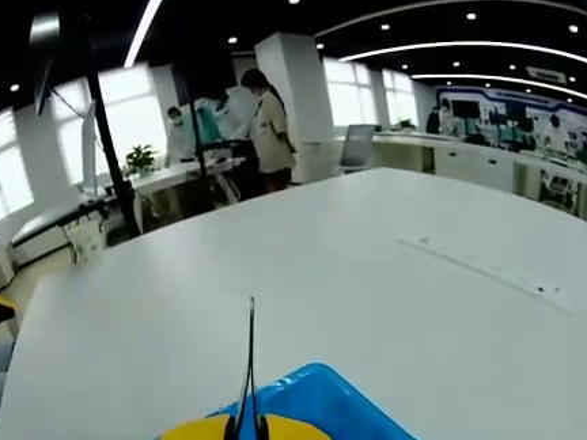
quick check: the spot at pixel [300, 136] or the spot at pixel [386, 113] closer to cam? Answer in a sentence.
Between the spot at pixel [300, 136] and the spot at pixel [386, 113], the lens is nearest to the spot at pixel [300, 136].
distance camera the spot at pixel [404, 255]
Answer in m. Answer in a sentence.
The photo places the spot at pixel [404, 255] at a depth of 0.38 meters.
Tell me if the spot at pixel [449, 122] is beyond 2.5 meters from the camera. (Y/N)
Y
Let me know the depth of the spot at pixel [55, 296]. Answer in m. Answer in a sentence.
The estimated depth of the spot at pixel [55, 296] from the camera is 0.35 meters.
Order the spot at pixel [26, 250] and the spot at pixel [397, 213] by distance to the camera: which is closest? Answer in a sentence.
Checking the spot at pixel [26, 250] against the spot at pixel [397, 213], the one with less depth is the spot at pixel [397, 213].
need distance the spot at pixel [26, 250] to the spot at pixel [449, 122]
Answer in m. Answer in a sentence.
The straight-line distance between the spot at pixel [26, 250] and the spot at pixel [449, 122] is 7.17 meters.
